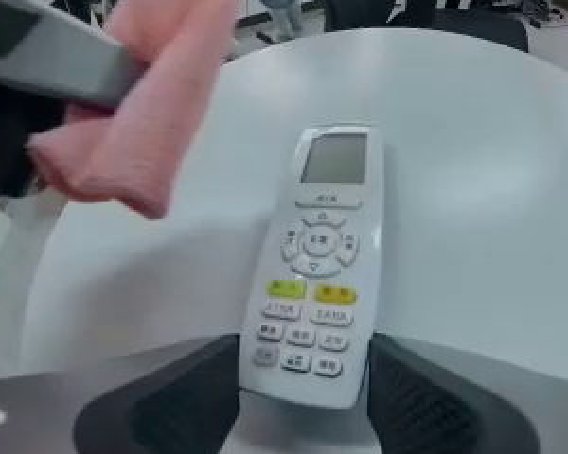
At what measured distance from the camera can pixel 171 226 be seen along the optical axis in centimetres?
17.7

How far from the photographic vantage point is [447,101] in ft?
0.563

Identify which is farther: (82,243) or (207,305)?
(82,243)

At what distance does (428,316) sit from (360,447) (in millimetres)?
59

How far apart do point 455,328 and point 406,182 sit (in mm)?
80

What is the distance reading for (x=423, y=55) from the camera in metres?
0.206

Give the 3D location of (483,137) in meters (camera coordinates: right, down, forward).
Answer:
(0.125, -0.055, 0.149)

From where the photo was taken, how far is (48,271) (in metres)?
0.185

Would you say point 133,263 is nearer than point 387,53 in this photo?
Yes

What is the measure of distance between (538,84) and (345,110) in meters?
0.161

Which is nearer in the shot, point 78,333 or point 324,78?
point 78,333

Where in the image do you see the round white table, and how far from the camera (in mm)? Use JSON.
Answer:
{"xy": [555, 229], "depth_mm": 110}

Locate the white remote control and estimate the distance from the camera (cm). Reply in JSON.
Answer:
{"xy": [315, 269], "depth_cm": 10.8}

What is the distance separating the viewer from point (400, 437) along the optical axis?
7.4 centimetres

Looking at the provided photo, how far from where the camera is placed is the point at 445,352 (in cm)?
7.7

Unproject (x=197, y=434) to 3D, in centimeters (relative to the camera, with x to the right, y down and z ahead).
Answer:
(-2.6, 6.2, 7.6)

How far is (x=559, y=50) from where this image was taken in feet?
3.653

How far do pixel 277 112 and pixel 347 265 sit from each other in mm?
151

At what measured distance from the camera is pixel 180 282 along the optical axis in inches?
6.04
